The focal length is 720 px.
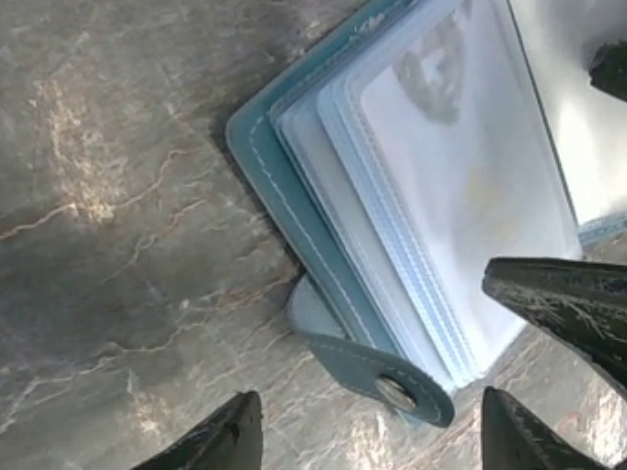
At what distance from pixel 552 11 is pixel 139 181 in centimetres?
11.4

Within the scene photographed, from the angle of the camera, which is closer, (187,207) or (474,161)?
(187,207)

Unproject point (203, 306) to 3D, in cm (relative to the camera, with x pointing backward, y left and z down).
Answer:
(-16.1, 2.4, 1.6)

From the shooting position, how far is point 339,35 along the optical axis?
0.545ft

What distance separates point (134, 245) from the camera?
0.149 metres

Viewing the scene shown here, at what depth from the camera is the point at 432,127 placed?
17.0 cm

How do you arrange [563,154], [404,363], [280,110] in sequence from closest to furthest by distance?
[404,363], [280,110], [563,154]

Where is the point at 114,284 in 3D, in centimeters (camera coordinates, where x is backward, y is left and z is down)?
(-14.8, 4.0, 1.0)

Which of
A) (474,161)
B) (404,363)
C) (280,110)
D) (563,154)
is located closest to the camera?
(404,363)

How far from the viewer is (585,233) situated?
0.222 m

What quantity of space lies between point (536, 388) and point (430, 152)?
11.3 centimetres

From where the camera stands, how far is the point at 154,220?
15.1 centimetres

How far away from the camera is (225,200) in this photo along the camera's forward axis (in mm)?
159

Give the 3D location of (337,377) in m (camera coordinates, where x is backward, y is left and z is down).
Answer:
(-0.176, -0.006, 0.036)

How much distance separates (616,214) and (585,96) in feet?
0.140

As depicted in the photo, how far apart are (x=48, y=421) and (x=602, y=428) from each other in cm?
21.6

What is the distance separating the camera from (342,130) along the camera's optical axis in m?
0.155

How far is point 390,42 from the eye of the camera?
160 millimetres

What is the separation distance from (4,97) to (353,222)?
0.240 ft

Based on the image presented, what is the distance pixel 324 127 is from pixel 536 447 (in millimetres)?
80

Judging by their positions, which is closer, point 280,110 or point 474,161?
point 280,110

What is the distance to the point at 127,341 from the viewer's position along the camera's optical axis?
0.152 metres

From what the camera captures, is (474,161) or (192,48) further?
(474,161)
